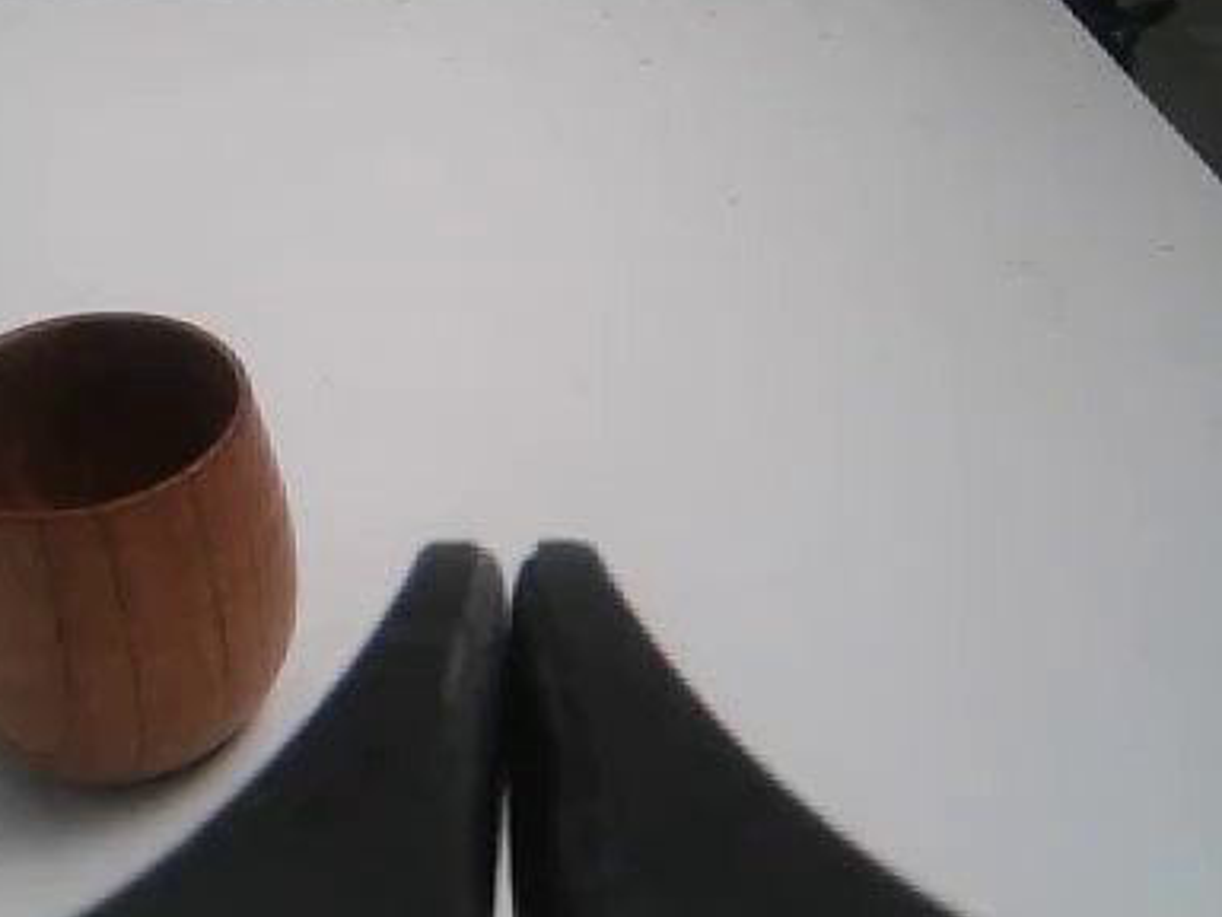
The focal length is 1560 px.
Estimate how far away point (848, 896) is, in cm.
7.0
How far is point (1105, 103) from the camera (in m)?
0.59
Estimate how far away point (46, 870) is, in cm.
31.3
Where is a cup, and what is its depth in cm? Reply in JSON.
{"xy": [100, 546], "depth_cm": 28.2}
